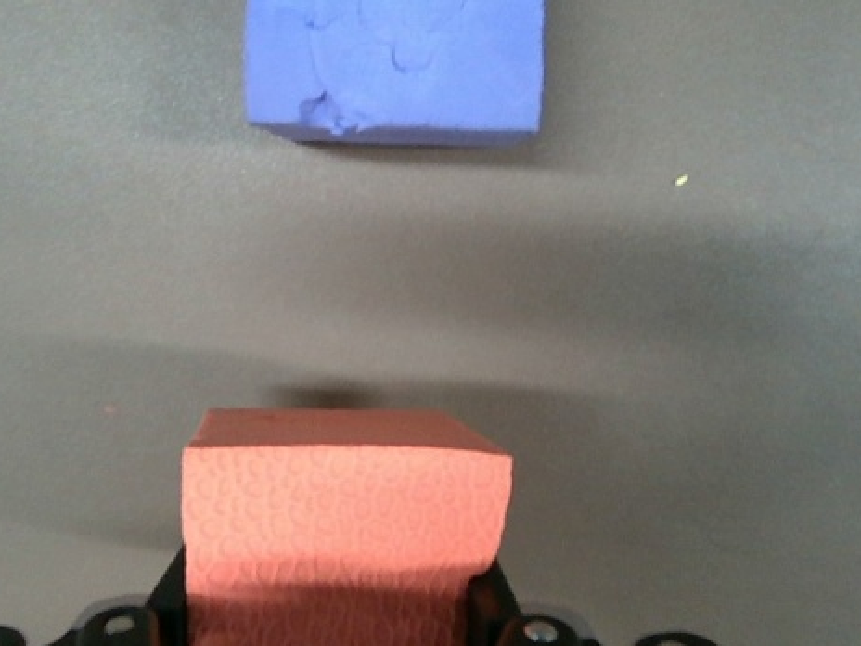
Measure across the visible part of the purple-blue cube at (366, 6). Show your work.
Physical size ~ 6.0 cm
Endpoints: (245, 6), (544, 6)
Size in the image = 544 - 245 = 299 px
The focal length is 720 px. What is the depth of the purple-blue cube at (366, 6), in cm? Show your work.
Distance from the camera = focal length * physical size / size in the image = 720 * 6.0 / 299 = 14.4 cm
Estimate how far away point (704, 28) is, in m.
0.194
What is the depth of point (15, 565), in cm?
23.0
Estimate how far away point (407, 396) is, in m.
0.215
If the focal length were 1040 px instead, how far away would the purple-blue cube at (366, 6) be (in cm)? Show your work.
Distance from the camera = focal length * physical size / size in the image = 1040 * 6.0 / 299 = 20.9 cm
